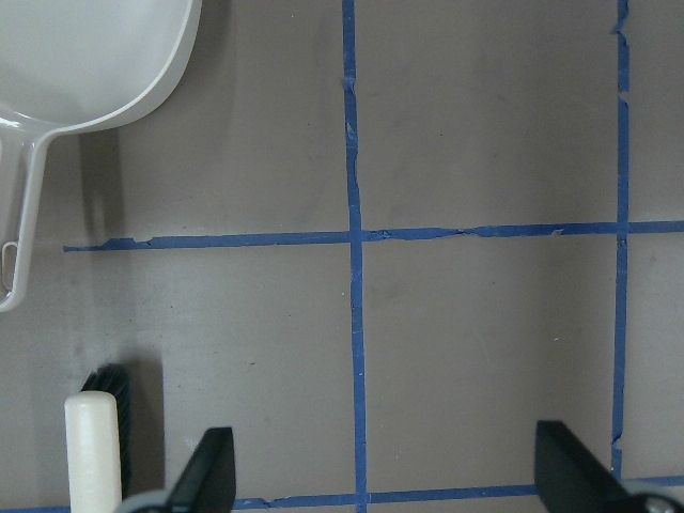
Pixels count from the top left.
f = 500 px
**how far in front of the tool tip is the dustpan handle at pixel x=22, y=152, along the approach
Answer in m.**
0.212

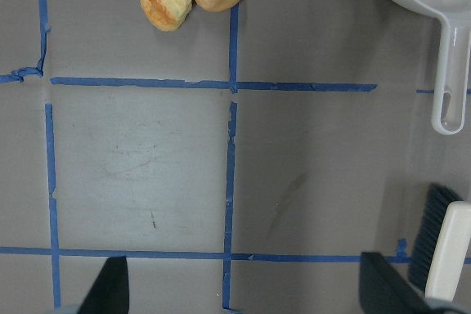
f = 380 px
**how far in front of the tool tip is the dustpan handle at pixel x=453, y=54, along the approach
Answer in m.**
0.272

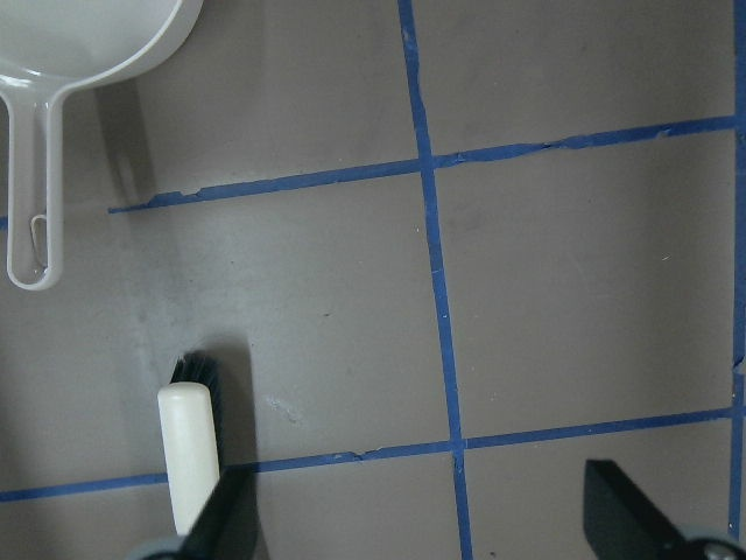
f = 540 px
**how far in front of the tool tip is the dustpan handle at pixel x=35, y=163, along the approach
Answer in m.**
0.202

